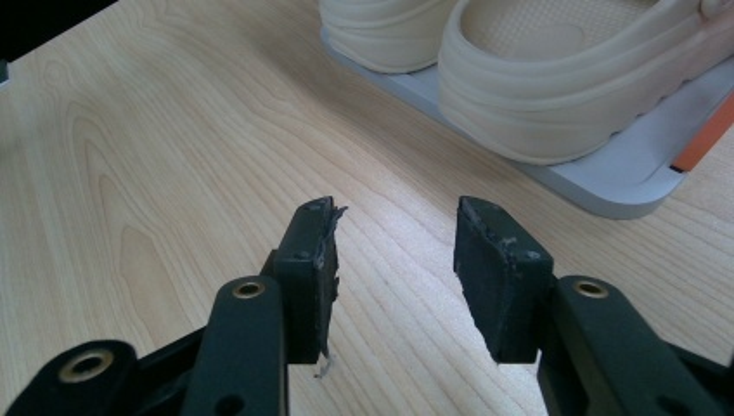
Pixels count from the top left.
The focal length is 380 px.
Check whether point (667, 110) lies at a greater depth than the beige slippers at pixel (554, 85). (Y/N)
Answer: Y.
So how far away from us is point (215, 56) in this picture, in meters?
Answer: 0.312 m.
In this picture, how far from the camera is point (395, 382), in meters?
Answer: 0.151 m.
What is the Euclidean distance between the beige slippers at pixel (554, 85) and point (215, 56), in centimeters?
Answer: 27.3 cm.
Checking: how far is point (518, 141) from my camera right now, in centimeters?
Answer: 16.2 cm.
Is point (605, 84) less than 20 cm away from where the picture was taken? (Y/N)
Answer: Y.
